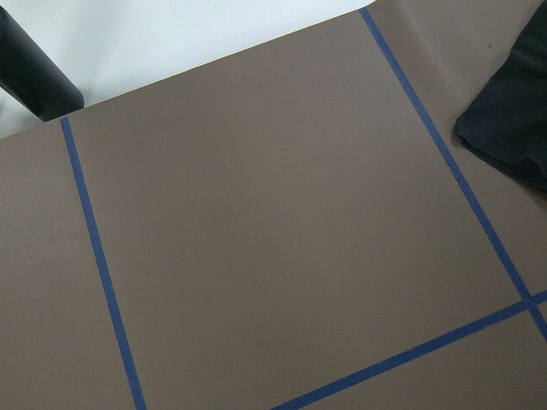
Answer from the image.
Query: please estimate depth for the spot at (94, 269)
I need it in mm.
Result: 440
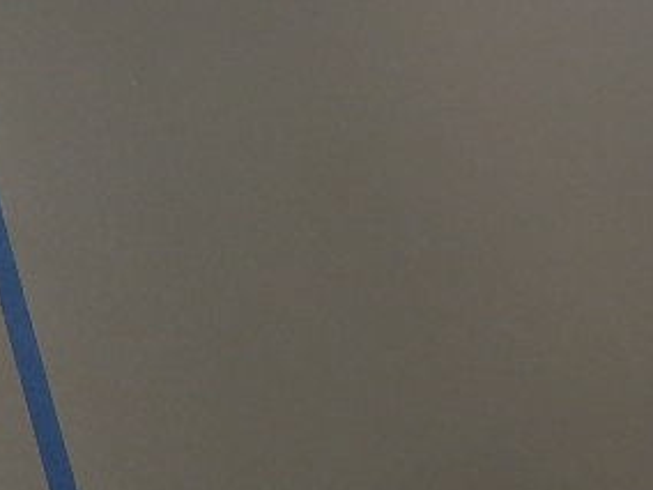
Query: please estimate depth for the spot at (86, 369)
I need it in mm.
Result: 457
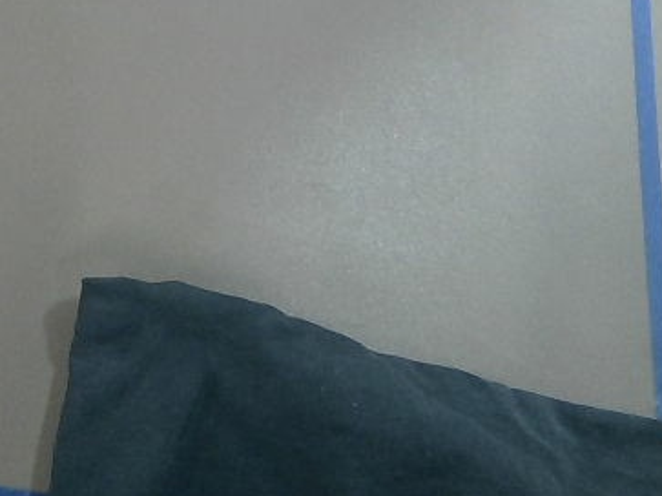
Query: please estimate depth for the spot at (579, 352)
I need it in mm.
Result: 299
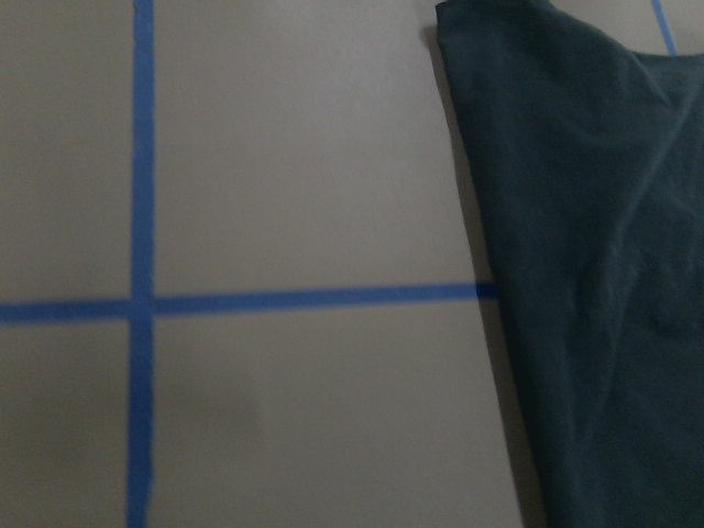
Query: please estimate depth for the spot at (26, 505)
I need it in mm.
Result: 193
